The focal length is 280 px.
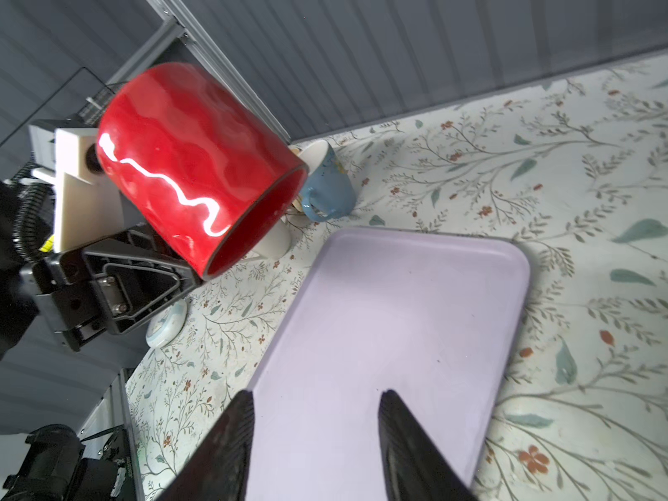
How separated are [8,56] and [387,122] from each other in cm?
72.7

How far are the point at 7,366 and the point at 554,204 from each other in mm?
969

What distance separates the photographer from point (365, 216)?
0.440 meters

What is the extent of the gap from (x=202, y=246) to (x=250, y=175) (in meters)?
0.041

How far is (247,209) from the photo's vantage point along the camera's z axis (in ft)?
0.428

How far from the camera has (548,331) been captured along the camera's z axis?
23.4 centimetres

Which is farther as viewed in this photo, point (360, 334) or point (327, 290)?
point (327, 290)

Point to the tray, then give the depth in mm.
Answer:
[386, 312], 326 mm

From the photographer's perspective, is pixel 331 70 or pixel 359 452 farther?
pixel 331 70

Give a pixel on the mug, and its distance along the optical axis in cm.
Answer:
(194,170), 12.7 cm

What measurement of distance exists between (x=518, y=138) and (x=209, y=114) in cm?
36.2

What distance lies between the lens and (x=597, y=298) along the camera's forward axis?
229 mm

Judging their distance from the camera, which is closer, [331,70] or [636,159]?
[636,159]

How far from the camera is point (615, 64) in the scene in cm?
32.8

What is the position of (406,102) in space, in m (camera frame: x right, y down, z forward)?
(0.139, -0.270, 0.549)

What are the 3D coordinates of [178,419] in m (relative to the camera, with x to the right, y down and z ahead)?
(-0.253, 0.257, 0.445)

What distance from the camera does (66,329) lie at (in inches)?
7.10

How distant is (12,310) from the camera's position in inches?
8.88

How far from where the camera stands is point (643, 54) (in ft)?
1.059
